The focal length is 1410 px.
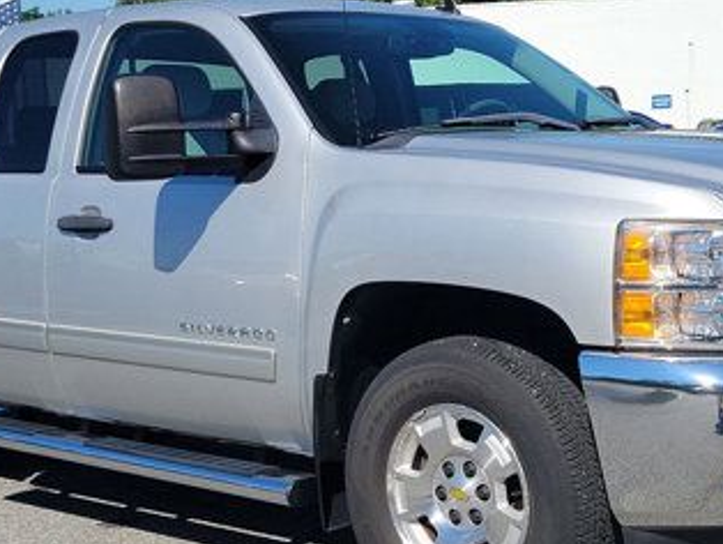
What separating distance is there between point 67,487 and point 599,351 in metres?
3.40

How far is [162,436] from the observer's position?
5.43m

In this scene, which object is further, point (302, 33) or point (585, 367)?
point (302, 33)

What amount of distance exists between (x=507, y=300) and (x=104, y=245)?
1659mm

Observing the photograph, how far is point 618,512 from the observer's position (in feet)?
12.4

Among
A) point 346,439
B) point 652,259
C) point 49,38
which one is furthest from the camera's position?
point 49,38

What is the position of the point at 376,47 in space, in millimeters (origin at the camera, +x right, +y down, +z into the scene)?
(56, -829, 5222)

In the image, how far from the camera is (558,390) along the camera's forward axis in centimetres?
394

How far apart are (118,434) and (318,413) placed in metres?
1.43

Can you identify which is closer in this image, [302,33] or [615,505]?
[615,505]

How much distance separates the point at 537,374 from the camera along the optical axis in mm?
3968

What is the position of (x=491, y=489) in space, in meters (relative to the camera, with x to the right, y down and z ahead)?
(0.38, 0.63, 4.10)

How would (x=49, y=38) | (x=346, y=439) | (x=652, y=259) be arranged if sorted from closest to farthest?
(x=652, y=259)
(x=346, y=439)
(x=49, y=38)

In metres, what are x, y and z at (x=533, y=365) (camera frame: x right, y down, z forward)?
(0.49, 0.26, 4.00)

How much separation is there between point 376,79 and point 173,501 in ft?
7.03

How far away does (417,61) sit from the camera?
529cm

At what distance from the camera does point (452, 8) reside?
6.13 meters

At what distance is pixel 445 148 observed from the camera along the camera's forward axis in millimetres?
4343

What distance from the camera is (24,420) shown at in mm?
5909

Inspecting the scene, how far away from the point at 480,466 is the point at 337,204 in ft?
3.09

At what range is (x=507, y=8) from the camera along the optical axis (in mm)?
46166

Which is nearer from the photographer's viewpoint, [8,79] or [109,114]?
[109,114]

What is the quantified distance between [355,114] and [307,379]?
0.94 m
